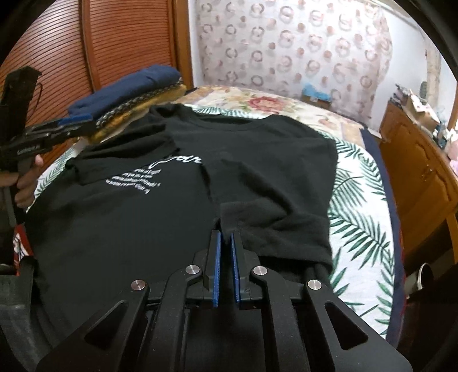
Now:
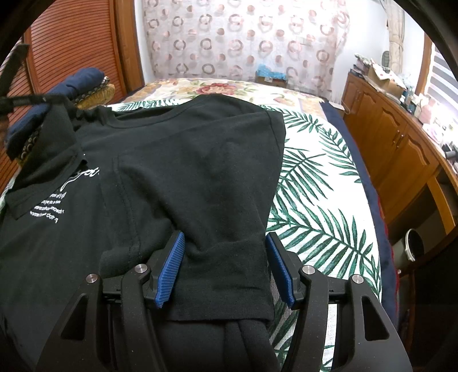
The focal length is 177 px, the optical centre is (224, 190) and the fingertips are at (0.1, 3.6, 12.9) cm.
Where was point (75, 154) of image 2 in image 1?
[169, 140]
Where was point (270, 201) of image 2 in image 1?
[328, 202]
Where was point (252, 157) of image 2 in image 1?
[317, 171]
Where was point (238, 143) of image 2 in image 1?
[307, 159]
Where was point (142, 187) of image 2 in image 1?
[246, 177]
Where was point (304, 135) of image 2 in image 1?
[349, 160]
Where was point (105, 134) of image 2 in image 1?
[190, 129]
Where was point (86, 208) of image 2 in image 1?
[187, 185]
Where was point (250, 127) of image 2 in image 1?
[314, 149]
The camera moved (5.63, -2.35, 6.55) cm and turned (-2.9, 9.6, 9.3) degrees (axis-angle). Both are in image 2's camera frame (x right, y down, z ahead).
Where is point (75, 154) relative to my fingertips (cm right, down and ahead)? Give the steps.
In image 1: (169, 140)
Lens distortion: too large to triangulate
Estimated depth ≈ 16.7 cm
Right of the camera ≈ -19.5 cm
Down from the camera ≈ -4.6 cm
Offset = (right, down, depth) − fingertips = (-19.5, -4.6, 16.7) − (0.1, 3.6, 12.9) = (-19.6, -8.2, 3.8) cm
Between the fingers? no
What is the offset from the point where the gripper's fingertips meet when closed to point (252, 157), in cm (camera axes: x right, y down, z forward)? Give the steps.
In image 1: (317, 171)
Lens distortion: too large to triangulate
Estimated depth ≈ 16.3 cm
Right of the camera = (x − centre x) × depth / focal length = (252 − 224) × 16.3 / 177 = 2.6 cm
Down from the camera = (y − centre y) × depth / focal length = (157 − 190) × 16.3 / 177 = -3.0 cm
Offset = (right, down, depth) − fingertips = (2.6, -3.0, 16.3) − (0.1, 3.6, 12.9) = (2.5, -6.6, 3.4) cm
Between the fingers? no
